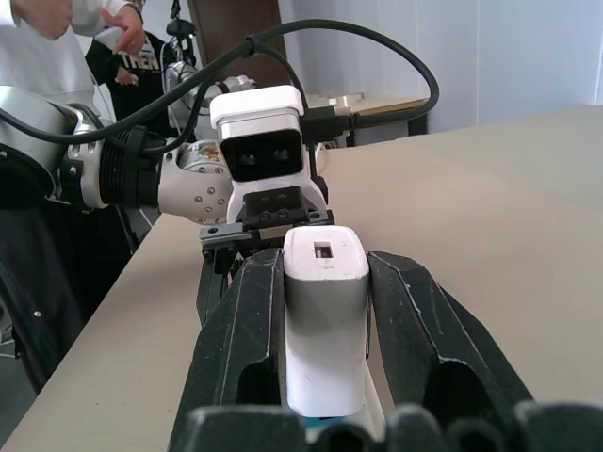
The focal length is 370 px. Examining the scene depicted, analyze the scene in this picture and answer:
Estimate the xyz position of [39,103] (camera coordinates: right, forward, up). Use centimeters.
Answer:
(-18.1, 25.8, 8.6)

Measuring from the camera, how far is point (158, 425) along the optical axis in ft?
0.58

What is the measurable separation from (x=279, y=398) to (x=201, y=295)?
0.14 meters

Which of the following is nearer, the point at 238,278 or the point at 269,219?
the point at 238,278

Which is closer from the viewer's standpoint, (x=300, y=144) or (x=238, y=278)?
(x=238, y=278)

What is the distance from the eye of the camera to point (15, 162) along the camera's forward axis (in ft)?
0.78

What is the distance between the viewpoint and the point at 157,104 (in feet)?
0.63

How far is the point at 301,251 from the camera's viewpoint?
0.10m

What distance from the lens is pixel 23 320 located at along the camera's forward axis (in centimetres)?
79.3

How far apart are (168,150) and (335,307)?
215 millimetres

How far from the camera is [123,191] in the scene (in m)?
0.27

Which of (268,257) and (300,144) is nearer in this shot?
(268,257)

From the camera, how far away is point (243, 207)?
21.6 centimetres

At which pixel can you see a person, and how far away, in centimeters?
(57, 18), 72.3 centimeters

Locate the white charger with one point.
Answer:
(325, 311)

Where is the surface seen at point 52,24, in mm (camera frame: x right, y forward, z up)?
(-480, 724, 396)

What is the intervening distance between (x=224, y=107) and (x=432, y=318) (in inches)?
6.16

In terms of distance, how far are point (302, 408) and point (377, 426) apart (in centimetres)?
2.6

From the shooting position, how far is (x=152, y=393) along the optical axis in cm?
19.6
